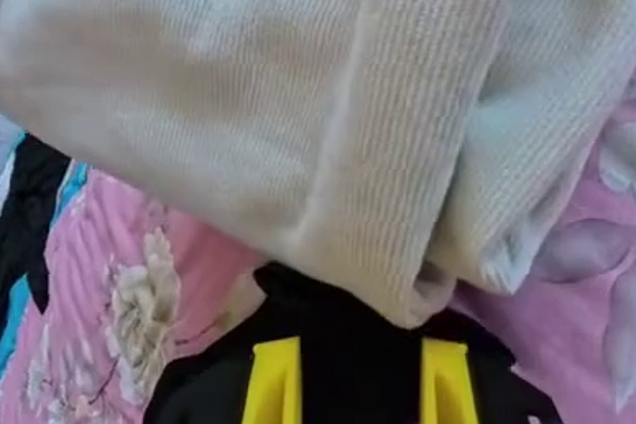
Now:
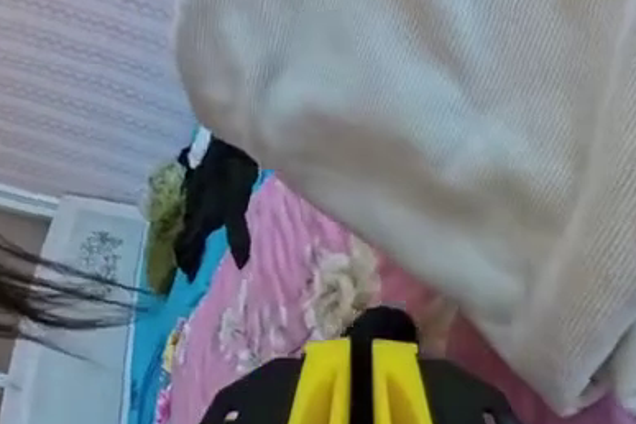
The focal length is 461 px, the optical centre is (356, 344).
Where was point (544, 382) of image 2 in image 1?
[364, 281]
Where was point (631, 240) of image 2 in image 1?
[433, 0]
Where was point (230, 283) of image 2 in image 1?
[33, 332]
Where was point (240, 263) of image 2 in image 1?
[42, 307]
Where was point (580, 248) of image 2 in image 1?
[367, 44]
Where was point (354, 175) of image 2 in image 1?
[95, 85]
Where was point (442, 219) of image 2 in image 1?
[201, 111]
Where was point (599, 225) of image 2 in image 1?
[385, 0]
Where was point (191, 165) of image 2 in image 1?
out of view
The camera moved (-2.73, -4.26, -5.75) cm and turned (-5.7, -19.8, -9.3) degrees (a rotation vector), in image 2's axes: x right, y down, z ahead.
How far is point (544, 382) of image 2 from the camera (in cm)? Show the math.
In image 1: (364, 281)
Lens distortion: too large to triangulate
Depth by eye ≈ 18.3 cm
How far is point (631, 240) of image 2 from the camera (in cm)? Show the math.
In image 1: (433, 0)
Lens distortion: too large to triangulate
Depth by eye ≈ 11.8 cm
